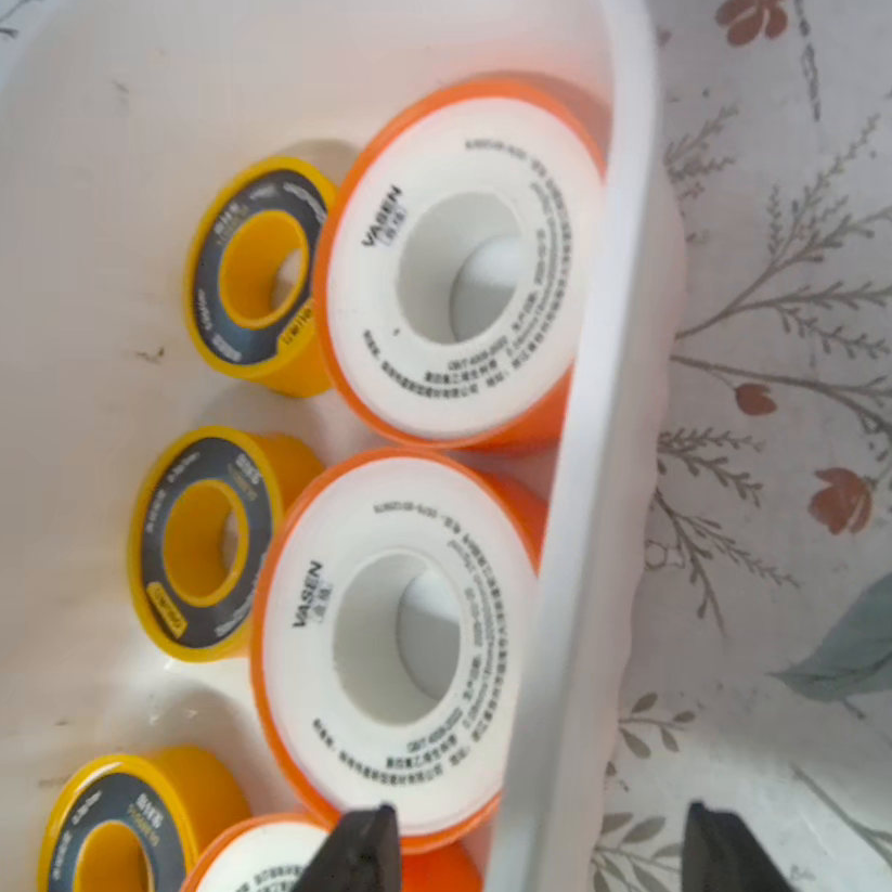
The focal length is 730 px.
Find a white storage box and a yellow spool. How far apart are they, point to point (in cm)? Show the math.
White storage box: at (274, 15), depth: about 16.5 cm
Yellow spool: at (259, 232), depth: about 18.9 cm
Offset in the image plane: about 4.1 cm
Depth offset = 18.9 - 16.5 = 2.4 cm
Distance = sqrt(offset in the image plane^2 + depth offset^2) = sqrt(4.1^2 + 2.4^2) = 4.8 cm
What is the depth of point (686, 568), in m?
0.149
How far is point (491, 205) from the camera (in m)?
0.154
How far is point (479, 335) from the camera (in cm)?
15.8
